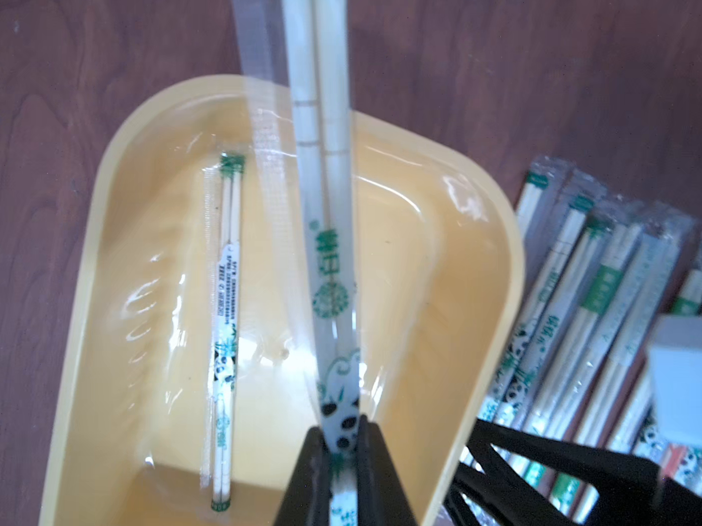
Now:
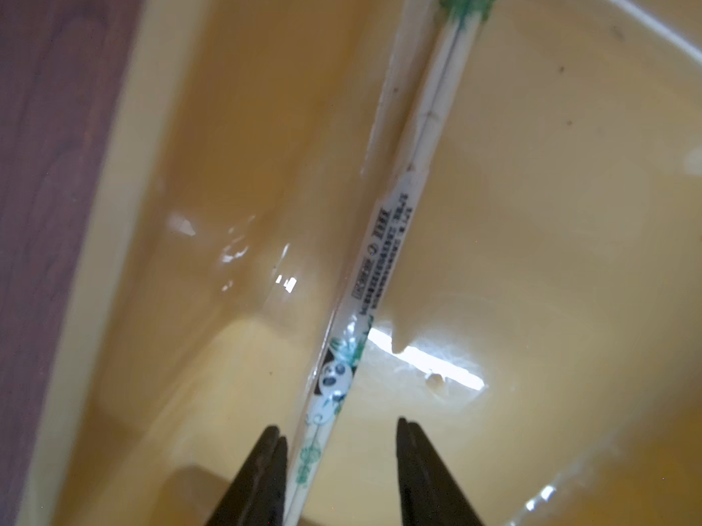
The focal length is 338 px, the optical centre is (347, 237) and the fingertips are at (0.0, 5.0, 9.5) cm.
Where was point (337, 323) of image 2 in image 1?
[215, 333]
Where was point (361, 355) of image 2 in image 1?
[235, 349]
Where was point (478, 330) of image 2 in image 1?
[298, 319]
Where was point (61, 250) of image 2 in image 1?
[42, 335]
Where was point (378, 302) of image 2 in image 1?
[234, 315]
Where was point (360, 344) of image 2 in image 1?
[232, 341]
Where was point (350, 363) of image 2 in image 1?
[229, 355]
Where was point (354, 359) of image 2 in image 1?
[231, 351]
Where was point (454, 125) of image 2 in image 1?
[246, 220]
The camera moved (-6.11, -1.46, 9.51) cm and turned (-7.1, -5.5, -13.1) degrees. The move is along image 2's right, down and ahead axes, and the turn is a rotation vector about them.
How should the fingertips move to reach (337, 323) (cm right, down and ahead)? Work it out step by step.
Match in image 1: (215, 333)
Lens distortion: small
With the camera's turn undone = (215, 333) rotated by (7.1, 5.5, 13.1) degrees = (241, 260)
Parallax in x = 241 - 337 = -96 px
Pixels from centre = 241 - 347 = -106 px
Depth = (focal length * move right - pixels from centre * move ahead) / parallax = (338 * (-6.11) - (-106) * 9.51) / (-96) = (-2065.18 - (-1008.06)) / (-96) = -1057.12 / (-96) = 11.0 cm
Right of the camera ~ -0.3 cm
Down from the camera ~ 2.6 cm
Offset = (right, down, depth) - fingertips = (-0.3, 2.6, 11.0) - (0.0, 5.0, 9.5) = (-0.3, -2.4, 1.5) cm
Between the fingers? no
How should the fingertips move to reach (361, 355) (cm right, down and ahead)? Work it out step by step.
Match in image 1: (235, 349)
Lens distortion: small
With the camera's turn undone = (235, 349) rotated by (7.1, 5.5, 13.1) degrees = (256, 279)
Parallax in x = 256 - 361 = -105 px
Pixels from centre = 256 - 347 = -91 px
Depth = (focal length * move right - pixels from centre * move ahead) / parallax = (338 * (-6.11) - (-91) * 9.51) / (-105) = (-2065.18 - (-865.41)) / (-105) = -1199.77 / (-105) = 11.4 cm
Right of the camera ~ 0.5 cm
Down from the camera ~ 3.7 cm
Offset = (right, down, depth) - fingertips = (0.5, 3.7, 11.4) - (0.0, 5.0, 9.5) = (0.5, -1.3, 1.9) cm
Between the fingers? no
